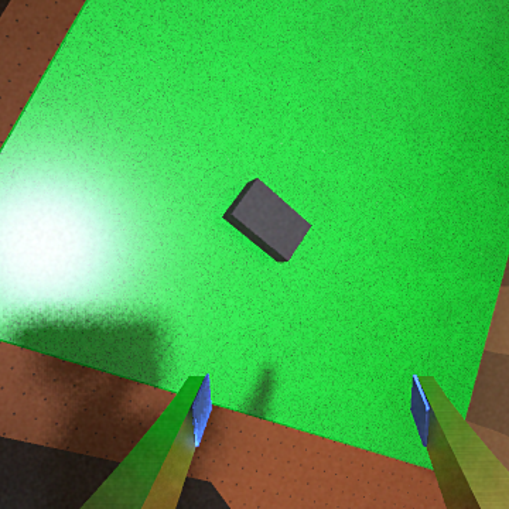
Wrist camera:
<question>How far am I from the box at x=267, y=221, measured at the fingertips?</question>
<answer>32.3 centimeters</answer>
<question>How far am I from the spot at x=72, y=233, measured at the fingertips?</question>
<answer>33.6 centimeters</answer>
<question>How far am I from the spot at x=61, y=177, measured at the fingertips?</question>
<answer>35.4 centimeters</answer>
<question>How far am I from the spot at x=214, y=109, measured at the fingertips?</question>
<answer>39.2 centimeters</answer>
